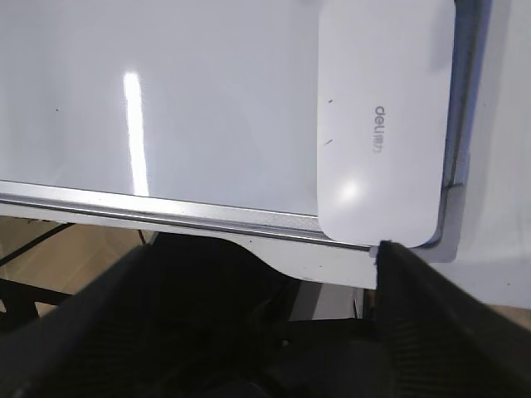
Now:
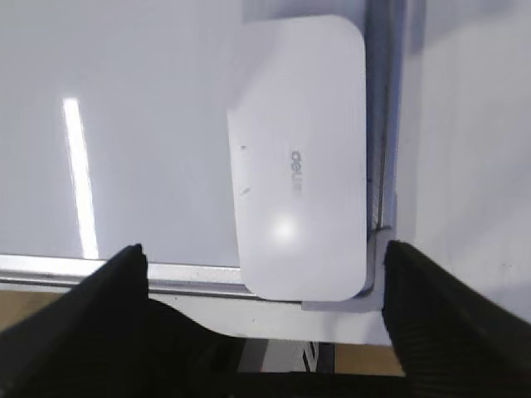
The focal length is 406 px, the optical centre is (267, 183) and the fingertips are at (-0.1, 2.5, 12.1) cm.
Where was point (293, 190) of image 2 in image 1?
[373, 143]
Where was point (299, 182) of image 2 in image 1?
[381, 134]
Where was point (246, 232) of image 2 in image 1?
[325, 179]
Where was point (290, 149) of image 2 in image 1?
[374, 105]
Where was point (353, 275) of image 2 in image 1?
[423, 227]
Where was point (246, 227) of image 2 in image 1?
[326, 175]
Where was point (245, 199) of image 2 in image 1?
[327, 149]
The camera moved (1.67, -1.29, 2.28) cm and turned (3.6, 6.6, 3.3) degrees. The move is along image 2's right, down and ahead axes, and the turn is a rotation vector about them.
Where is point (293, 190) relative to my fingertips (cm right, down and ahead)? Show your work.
In image 1: (373, 143)
Lens distortion: small
With the camera's turn undone = (373, 143) rotated by (-3.6, -6.6, -3.3) degrees = (322, 165)
Shift in x = 322 − 293 = 29 px
Pixels from centre = 322 − 267 = 55 px
Depth = (focal length × move right − pixels from centre × move ahead) / shift = (406 × 1.67 − 55 × 2.28) / 29 = (678.02 − 125.4) / 29 = 552.62 / 29 = 19.1 cm
Right of the camera = (x − centre x) × depth / focal length = (293 − 267) × 19.1 / 406 = 1.2 cm
Down from the camera = (y − centre y) × depth / focal length = (190 − 183) × 19.1 / 406 = 0.3 cm
From the fingertips = (right, down, depth) − fingertips = (1.2, 0.3, 19.1) − (-0.1, 2.5, 12.1) = (1.3, -2.2, 7.0) cm
If I closed now, would that point be between the fingertips? no
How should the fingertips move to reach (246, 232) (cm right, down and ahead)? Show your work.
In image 1: (325, 179)
Lens distortion: small
With the camera's turn undone = (325, 179) rotated by (-3.6, -6.6, -3.3) degrees = (278, 202)
Shift in x = 278 − 246 = 32 px
Pixels from centre = 278 − 267 = 11 px
Depth = (focal length × move right − pixels from centre × move ahead) / shift = (406 × 1.67 − 11 × 2.28) / 32 = (678.02 − 25.08) / 32 = 652.94 / 32 = 20.4 cm
Right of the camera = (x − centre x) × depth / focal length = (246 − 267) × 20.4 / 406 = -1.1 cm
Down from the camera = (y − centre y) × depth / focal length = (232 − 183) × 20.4 / 406 = 2.5 cm
From the fingertips = (right, down, depth) − fingertips = (-1.1, 2.5, 20.4) − (-0.1, 2.5, 12.1) = (-1.0, 0.0, 8.3) cm
If I closed now, would that point be between the fingertips? no
